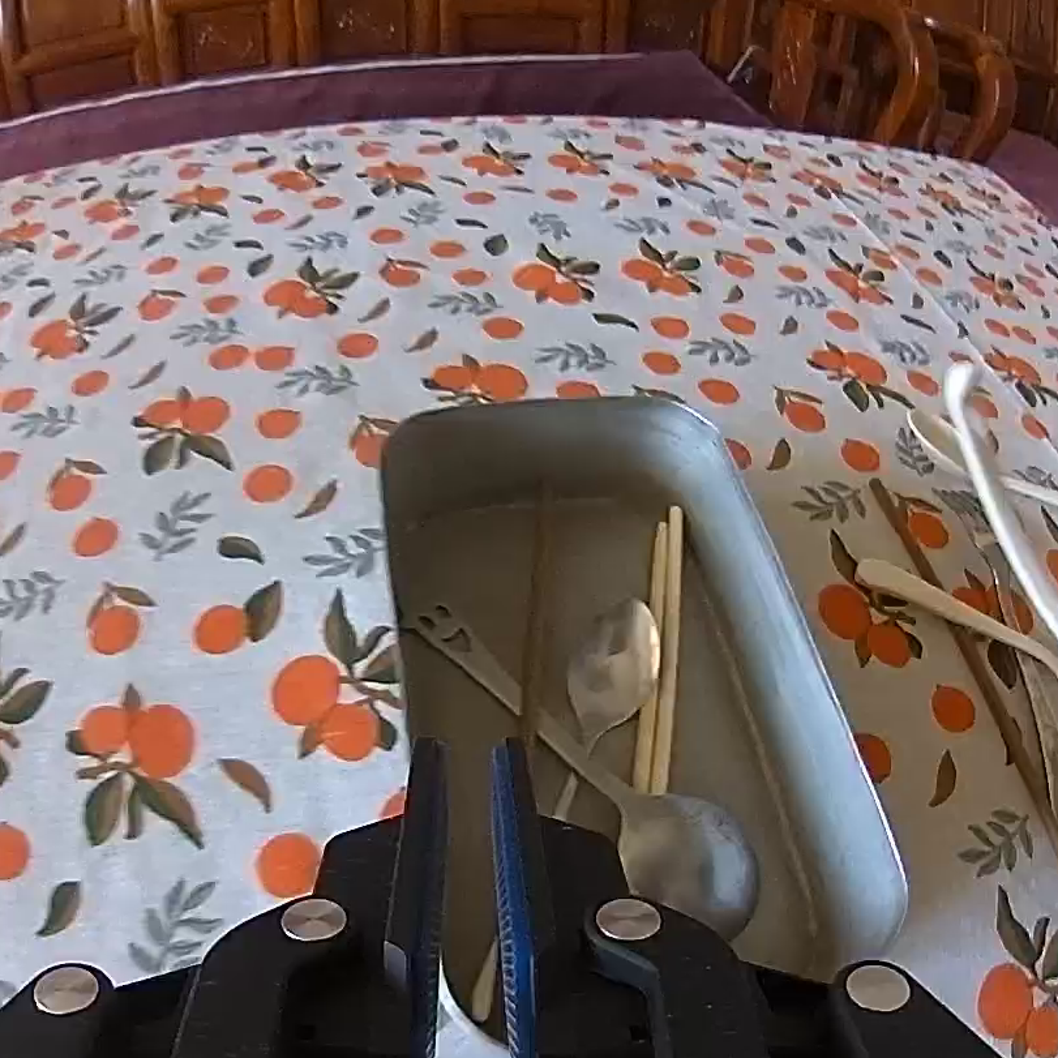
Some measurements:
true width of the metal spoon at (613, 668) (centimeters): 2.9
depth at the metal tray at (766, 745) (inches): 10.1
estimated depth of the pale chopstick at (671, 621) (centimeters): 28.2
